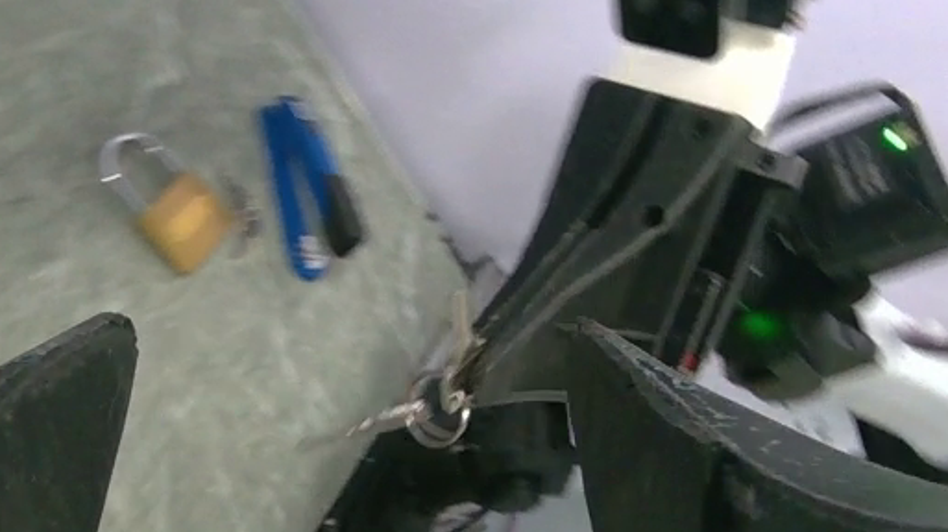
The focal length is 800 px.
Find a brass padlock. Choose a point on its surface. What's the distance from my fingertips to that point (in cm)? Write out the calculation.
Where the fingertips would meet: pixel (347, 331), depth ~ 14.9 cm
Brass padlock: pixel (183, 218), depth ~ 54.9 cm
Ahead = object depth - fingertip depth = 54.9 - 14.9 = 40.0 cm
Right of the fingertips ~ -12.9 cm
Down from the fingertips ~ -3.1 cm
Total distance = sqrt(ahead**2 + right**2 + down**2) = sqrt(40.0**2 + (-12.9)**2 + (-3.1)**2) = 42.1 cm
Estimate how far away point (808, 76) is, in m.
0.657
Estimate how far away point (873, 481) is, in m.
0.077
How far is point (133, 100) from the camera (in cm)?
57.4
